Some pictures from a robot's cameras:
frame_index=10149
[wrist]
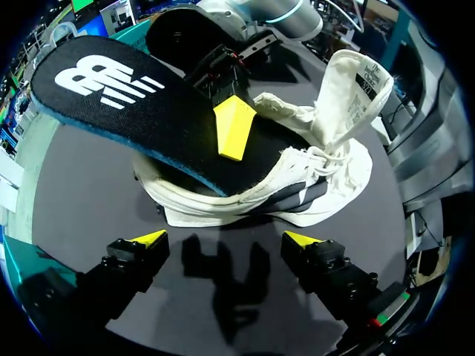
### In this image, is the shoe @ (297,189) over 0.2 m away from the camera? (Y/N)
N.

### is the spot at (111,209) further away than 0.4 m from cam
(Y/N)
N.

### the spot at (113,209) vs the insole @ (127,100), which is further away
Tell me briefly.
The spot at (113,209) is more distant.

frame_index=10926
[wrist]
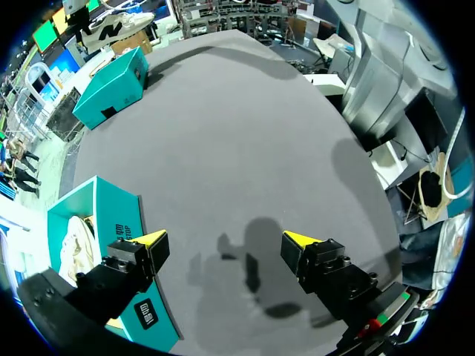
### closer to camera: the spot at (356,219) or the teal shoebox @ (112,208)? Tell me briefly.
Going with the teal shoebox @ (112,208).

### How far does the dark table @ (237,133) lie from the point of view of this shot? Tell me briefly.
Roughly 0.372 m from the viewpoint.

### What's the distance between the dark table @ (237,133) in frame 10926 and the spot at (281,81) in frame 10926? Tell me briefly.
Roughly 0.279 m in a straight line.

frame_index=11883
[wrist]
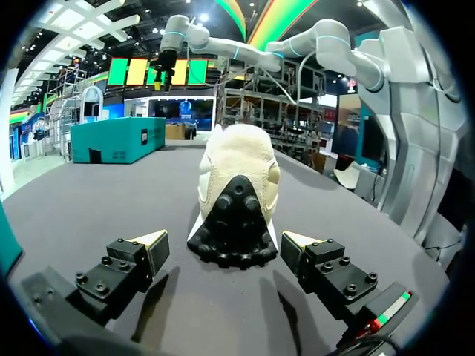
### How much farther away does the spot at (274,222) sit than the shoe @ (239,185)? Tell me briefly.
Roughly 0.095 m.

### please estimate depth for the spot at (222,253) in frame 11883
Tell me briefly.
I'd estimate 0.124 m.

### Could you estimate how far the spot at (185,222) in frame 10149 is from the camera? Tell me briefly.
Estimated at 0.163 m.

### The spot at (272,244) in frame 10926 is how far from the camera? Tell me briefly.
0.276 m.

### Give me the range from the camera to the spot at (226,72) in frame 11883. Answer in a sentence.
The camera is 2.009 m from the spot at (226,72) in frame 11883.

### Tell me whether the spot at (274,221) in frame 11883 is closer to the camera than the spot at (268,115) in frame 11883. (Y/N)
Y.

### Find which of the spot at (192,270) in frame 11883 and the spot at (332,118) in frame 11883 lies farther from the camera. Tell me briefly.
It would be the spot at (332,118) in frame 11883.

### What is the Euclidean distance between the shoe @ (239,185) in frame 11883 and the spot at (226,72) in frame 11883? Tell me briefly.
My estimate is 2.483 m.

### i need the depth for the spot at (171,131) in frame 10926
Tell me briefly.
About 0.394 m.

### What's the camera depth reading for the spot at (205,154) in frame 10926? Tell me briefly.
About 0.358 m from the camera.

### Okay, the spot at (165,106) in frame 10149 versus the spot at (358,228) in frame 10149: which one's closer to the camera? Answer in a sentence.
The spot at (165,106) in frame 10149 is closer to the camera.

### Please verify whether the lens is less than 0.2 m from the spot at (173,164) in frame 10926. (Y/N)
N.

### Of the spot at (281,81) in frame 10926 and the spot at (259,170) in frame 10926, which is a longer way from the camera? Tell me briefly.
The spot at (281,81) in frame 10926 is further.

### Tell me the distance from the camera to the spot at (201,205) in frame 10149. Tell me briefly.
About 0.105 m from the camera.

